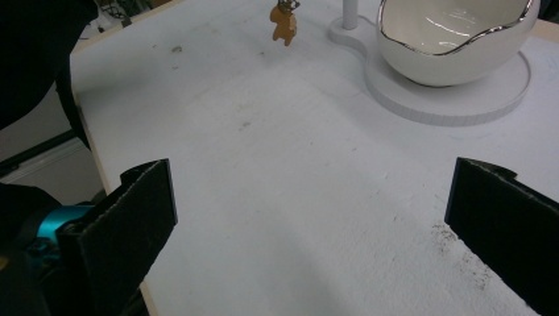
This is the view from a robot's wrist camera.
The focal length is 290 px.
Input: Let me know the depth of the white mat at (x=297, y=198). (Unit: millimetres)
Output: 265
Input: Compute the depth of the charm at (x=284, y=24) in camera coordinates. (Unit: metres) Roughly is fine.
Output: 0.38
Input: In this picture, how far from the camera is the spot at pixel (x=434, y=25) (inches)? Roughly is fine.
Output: 12
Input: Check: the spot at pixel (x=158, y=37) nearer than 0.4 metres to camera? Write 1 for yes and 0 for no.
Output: 0
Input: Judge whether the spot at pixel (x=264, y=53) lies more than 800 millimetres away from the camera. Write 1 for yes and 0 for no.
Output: 0
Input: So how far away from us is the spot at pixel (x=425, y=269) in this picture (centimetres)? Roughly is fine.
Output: 21
